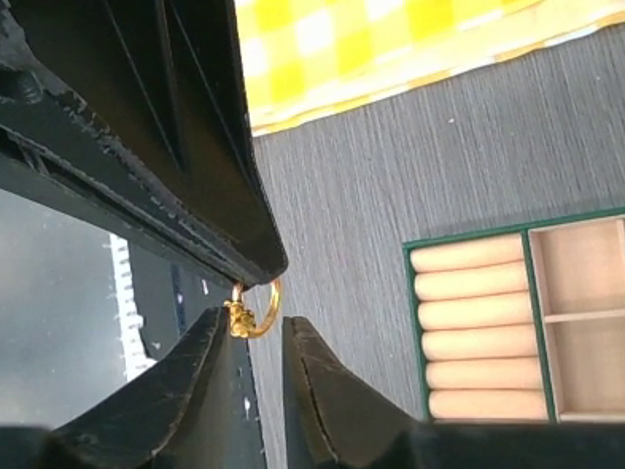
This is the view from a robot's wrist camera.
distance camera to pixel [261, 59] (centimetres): 43.7
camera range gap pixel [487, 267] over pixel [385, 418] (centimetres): 25.5
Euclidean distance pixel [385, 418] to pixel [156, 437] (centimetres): 3.1
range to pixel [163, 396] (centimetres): 9.0
